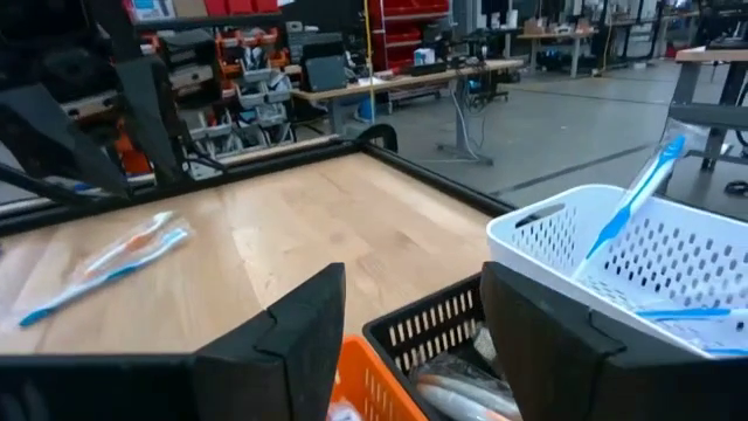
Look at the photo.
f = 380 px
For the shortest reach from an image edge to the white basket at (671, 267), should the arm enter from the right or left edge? right
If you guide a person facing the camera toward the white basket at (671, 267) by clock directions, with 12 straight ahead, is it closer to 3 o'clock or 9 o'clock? 9 o'clock
